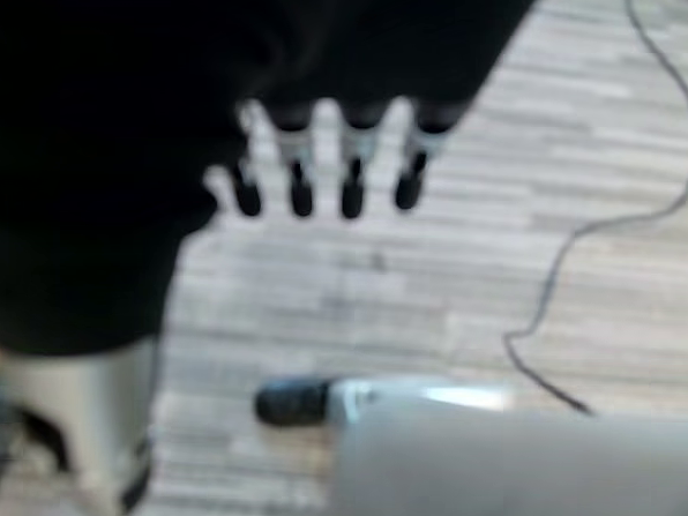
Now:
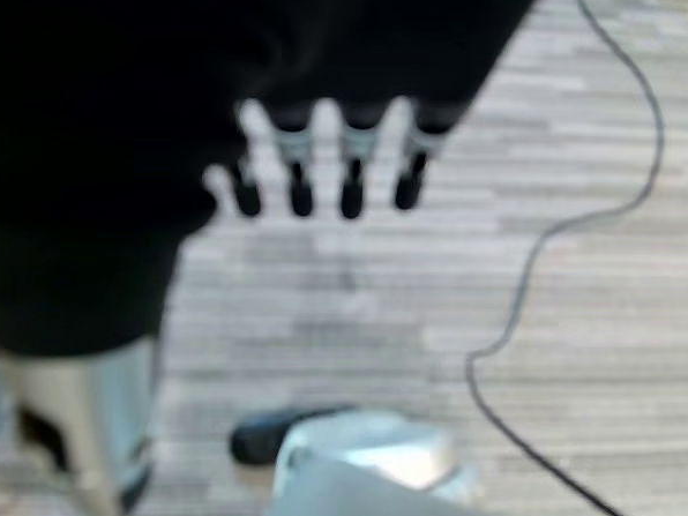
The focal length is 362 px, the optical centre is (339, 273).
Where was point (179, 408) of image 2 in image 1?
[209, 364]
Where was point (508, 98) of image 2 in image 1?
[549, 100]
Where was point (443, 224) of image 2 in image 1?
[475, 216]
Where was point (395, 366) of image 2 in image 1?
[417, 346]
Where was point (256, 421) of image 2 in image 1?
[280, 384]
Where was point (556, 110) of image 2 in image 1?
[598, 114]
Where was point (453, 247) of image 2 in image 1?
[483, 239]
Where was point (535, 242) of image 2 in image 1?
[565, 240]
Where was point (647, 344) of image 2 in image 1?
[671, 349]
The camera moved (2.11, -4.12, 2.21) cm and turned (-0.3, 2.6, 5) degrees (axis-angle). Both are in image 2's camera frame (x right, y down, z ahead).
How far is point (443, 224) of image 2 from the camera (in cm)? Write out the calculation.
Same point in image 1: (475, 216)
Lens distortion: small
Corrected for the turn = (475, 216) rotated by (0.3, -2.6, -5) degrees = (451, 204)
Parallax in y = 204 - 224 = -20 px
Pixels from centre = 204 - 273 = -69 px
Depth = (focal length * move down - pixels from centre * move ahead) / parallax = (362 * (-4.12) - (-69) * 2.21) / (-20) = (-1491.44 - (-152.49)) / (-20) = -1338.95 / (-20) = 66.9 cm
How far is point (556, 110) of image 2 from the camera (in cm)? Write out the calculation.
Same point in image 1: (598, 114)
Lens distortion: small
Corrected for the turn = (598, 114) rotated by (0.3, -2.6, -5) degrees = (560, 96)
Parallax in y = 96 - 110 = -14 px
Pixels from centre = 96 - 273 = -177 px
Depth = (focal length * move down - pixels from centre * move ahead) / parallax = (362 * (-4.12) - (-177) * 2.21) / (-14) = (-1491.44 - (-391.17)) / (-14) = -1100.27 / (-14) = 78.6 cm
